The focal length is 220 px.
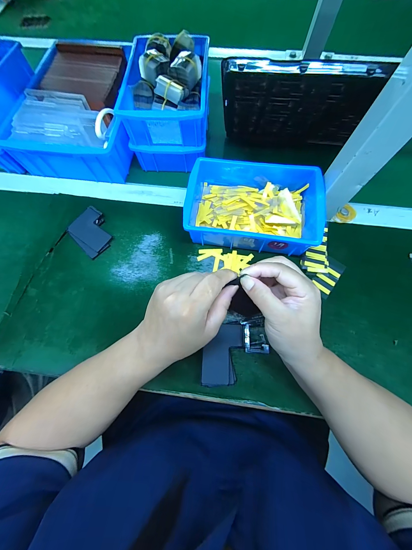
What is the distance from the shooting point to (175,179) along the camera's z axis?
0.452 metres

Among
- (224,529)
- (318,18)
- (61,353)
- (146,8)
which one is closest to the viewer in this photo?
(224,529)

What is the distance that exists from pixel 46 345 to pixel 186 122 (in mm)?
391

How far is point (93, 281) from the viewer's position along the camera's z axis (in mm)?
353

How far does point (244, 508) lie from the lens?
19.8 cm

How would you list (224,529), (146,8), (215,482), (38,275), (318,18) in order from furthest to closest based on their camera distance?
(146,8) > (318,18) > (38,275) > (215,482) > (224,529)

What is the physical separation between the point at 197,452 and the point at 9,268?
0.398m

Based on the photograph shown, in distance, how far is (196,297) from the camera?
196 mm

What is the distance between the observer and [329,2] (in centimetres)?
41.8

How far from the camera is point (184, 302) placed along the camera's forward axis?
0.633 feet

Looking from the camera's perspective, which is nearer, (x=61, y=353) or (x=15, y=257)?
(x=61, y=353)

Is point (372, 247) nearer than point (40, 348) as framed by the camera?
No

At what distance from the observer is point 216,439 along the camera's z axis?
244 mm

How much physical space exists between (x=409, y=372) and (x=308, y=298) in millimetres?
234

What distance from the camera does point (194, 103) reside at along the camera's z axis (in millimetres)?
332

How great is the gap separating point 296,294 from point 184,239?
21.8cm

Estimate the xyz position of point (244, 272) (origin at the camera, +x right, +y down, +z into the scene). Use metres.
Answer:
(0.041, -0.003, 0.229)

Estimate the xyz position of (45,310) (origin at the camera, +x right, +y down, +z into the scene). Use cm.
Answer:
(-25.0, 5.3, 34.0)

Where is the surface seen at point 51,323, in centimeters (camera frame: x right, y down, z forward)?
(-23.6, 7.2, 33.5)

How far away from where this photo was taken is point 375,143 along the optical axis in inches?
9.06

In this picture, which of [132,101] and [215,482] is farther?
[132,101]

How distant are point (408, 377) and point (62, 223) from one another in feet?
1.937

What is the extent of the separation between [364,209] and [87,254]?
49.1 centimetres
